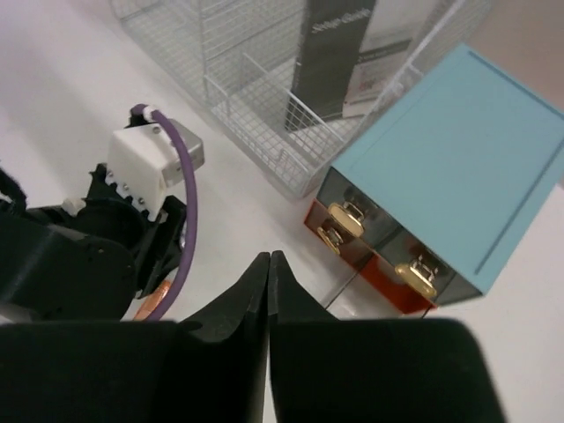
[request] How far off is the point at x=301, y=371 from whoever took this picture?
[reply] Around 1.2 inches.
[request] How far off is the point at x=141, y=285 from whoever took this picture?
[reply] Around 11.2 inches.
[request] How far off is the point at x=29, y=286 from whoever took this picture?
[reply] Around 6.1 inches.
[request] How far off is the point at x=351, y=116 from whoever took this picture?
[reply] Around 20.0 inches.
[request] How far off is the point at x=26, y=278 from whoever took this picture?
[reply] Around 6.1 inches.
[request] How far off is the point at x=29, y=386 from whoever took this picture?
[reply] Around 1.2 inches.
